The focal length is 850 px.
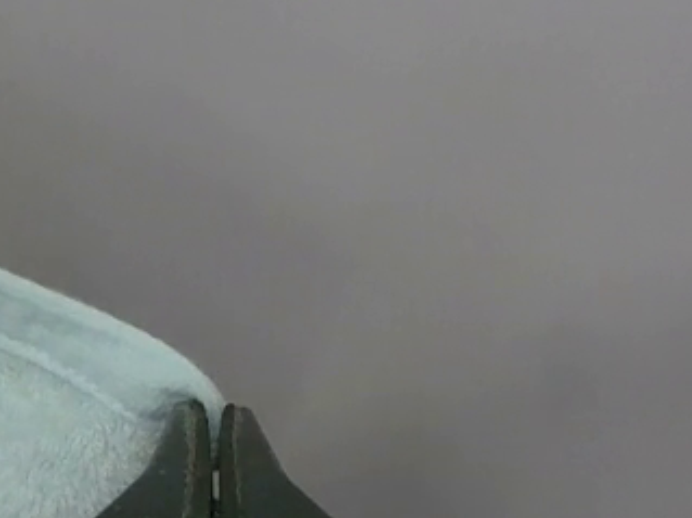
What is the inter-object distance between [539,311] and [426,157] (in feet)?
0.316

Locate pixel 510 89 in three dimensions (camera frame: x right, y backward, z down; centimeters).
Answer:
(6.6, -36.4, -6.9)

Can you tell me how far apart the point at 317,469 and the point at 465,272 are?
0.207 metres

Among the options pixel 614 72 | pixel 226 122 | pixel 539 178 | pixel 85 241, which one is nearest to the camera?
pixel 614 72

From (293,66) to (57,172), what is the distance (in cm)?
17.5

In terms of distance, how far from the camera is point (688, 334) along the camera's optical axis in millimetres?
406

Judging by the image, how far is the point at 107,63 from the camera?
0.423 m

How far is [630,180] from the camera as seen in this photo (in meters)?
0.371

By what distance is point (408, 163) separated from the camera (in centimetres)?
40.1

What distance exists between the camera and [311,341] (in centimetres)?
49.5

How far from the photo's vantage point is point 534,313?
1.405 ft

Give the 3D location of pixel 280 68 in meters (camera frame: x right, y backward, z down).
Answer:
(-0.031, -0.393, -0.087)

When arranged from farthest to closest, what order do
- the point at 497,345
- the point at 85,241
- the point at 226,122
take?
the point at 85,241 > the point at 497,345 > the point at 226,122

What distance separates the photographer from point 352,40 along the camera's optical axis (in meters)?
0.374

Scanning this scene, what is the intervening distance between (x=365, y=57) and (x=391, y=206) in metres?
0.076

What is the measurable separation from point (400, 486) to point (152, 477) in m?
0.462

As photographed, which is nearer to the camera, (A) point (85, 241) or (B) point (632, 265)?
(B) point (632, 265)

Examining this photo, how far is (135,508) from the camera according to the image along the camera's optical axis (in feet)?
0.305

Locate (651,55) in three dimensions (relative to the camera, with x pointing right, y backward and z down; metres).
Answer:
(0.112, -0.339, -0.075)

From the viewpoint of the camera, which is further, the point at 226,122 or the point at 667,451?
the point at 667,451

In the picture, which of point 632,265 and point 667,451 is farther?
point 667,451

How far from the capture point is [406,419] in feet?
1.663

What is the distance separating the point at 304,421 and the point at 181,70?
240 millimetres
